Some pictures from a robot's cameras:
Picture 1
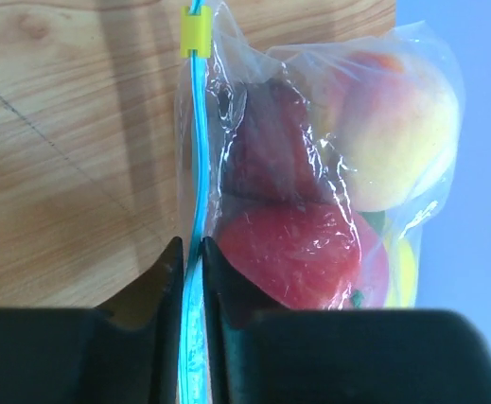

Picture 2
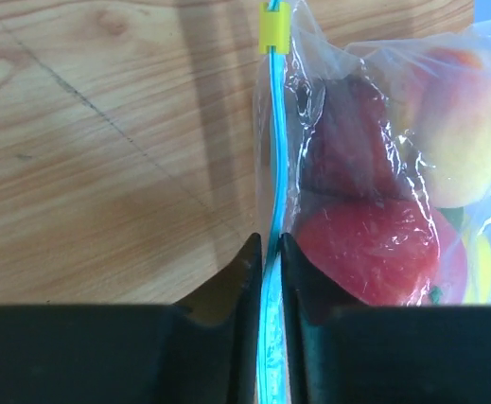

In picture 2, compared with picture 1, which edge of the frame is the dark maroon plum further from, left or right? left
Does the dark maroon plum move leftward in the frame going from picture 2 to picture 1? yes
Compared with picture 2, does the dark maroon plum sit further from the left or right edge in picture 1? right
